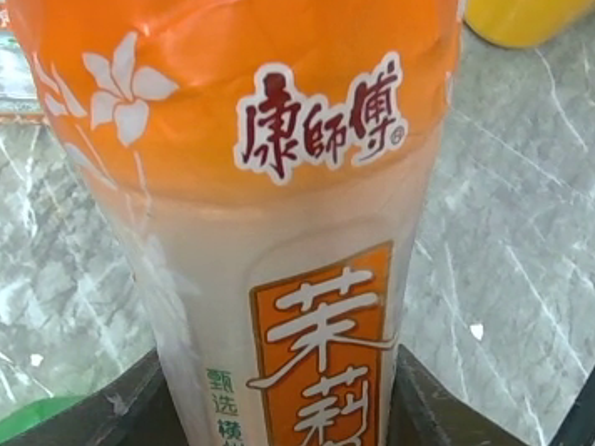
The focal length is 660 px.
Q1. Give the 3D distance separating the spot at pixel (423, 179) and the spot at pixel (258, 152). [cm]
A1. Best guess: 3 cm.

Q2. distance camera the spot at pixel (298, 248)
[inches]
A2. Looks like 3 in.

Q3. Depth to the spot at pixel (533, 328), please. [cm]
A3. It's 39 cm away.

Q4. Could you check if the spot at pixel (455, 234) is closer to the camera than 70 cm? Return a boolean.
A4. true

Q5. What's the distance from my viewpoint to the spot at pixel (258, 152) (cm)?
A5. Estimated at 7 cm.

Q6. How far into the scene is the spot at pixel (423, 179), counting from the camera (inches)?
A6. Approximately 3 in.

